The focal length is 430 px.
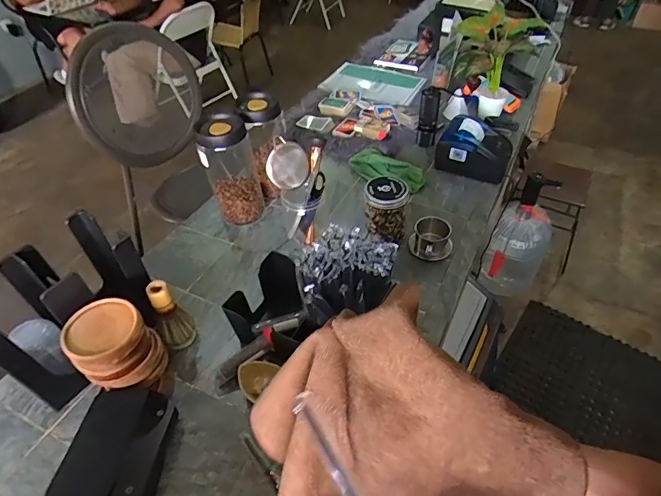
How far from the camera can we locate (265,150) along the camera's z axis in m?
1.074

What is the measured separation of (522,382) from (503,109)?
1.113 metres

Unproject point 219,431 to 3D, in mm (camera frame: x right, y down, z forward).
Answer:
(-165, 277, 660)

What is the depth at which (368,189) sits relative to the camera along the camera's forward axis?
0.868m

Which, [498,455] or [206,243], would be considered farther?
[206,243]

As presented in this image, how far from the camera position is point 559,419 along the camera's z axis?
1.597 metres

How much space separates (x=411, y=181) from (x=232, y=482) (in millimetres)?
756

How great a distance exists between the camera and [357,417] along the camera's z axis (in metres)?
0.365

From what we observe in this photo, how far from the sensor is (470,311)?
1.186m

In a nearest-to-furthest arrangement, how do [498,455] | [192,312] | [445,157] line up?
[498,455]
[192,312]
[445,157]

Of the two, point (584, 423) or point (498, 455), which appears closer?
point (498, 455)

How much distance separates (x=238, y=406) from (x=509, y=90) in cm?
130.3

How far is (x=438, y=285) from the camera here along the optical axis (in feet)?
2.783

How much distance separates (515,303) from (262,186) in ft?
5.015

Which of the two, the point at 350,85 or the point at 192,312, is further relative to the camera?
the point at 350,85

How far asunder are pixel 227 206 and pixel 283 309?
30.4 cm

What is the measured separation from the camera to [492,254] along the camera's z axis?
1.968 metres

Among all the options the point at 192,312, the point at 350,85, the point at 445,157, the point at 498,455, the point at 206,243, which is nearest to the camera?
the point at 498,455

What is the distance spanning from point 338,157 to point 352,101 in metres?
0.244

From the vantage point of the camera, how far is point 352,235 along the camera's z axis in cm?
64.3

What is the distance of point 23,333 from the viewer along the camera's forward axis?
2.281 feet

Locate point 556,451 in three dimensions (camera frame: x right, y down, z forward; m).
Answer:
(0.182, 0.165, 0.330)

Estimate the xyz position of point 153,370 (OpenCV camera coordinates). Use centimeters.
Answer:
(-27.5, 19.2, 69.9)
